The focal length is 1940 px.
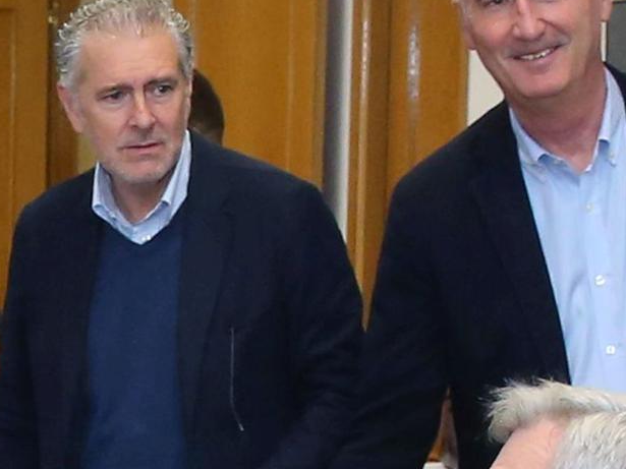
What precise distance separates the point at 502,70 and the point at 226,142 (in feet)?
15.8

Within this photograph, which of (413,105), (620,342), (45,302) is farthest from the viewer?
(413,105)

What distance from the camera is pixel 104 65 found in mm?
2623

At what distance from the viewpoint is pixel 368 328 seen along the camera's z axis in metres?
2.53

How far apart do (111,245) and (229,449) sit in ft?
1.12

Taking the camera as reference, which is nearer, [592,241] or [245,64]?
[592,241]

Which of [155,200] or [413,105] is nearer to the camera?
[155,200]

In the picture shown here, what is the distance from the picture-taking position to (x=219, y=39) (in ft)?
23.2

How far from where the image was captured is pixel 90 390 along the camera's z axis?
2.68 meters

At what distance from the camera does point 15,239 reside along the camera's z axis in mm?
2871

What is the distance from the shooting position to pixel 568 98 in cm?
229

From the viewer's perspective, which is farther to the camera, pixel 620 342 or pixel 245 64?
pixel 245 64

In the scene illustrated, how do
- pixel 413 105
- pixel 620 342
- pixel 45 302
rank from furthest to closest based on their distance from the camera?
pixel 413 105
pixel 45 302
pixel 620 342

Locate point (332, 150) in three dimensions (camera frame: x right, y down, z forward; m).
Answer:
(0.07, -0.29, 6.76)

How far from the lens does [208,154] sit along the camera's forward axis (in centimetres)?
277

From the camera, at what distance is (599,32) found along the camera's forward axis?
2.36m

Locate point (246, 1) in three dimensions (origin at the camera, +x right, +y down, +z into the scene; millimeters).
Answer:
(-235, -830, 6930)

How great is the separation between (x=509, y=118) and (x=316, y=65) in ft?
13.7

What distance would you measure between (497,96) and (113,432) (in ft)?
10.1

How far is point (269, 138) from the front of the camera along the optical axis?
6850mm

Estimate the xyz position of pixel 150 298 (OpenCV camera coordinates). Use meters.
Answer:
(-0.23, 0.09, 2.69)

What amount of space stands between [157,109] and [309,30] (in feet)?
13.1

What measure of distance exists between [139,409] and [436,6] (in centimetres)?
388
